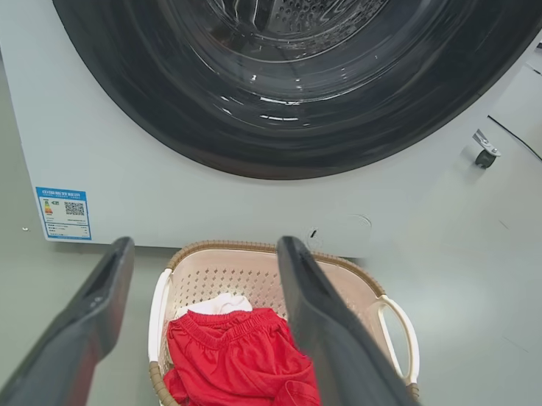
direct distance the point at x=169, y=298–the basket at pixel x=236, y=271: 11.1 centimeters
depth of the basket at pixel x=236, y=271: 50.3 centimeters
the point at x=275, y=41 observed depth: 44.9 centimeters
